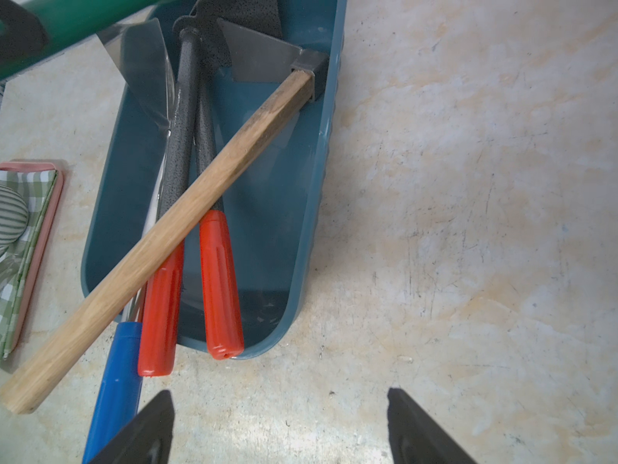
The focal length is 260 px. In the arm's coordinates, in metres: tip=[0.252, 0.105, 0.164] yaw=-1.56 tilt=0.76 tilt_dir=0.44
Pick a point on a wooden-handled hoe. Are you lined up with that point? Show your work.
Wooden-handled hoe: pixel (157, 240)
Going straight down, the gripper lands at: (346, 341)
Offset right in the image ≈ -0.113 m
Offset up in the image ≈ 0.071 m
Image right, in the arm's axes = (cos(yaw), sin(yaw)) = (cos(-1.56), sin(-1.56)) = (0.011, -1.000)
Image up, in the arm's axes = (-sin(yaw), cos(yaw)) = (1.000, 0.011)
Move = offset right × image right + offset up × image up = -0.113 × (0.011, -1.000) + 0.071 × (1.000, 0.011) = (0.070, 0.114) m
New position = tip + move = (0.252, 0.105) + (0.070, 0.114) = (0.322, 0.219) m
Length of the move = √(0.070² + 0.114²) = 0.134 m
Lined up (within 0.02 m)? 0.134 ≥ 0.02, so no
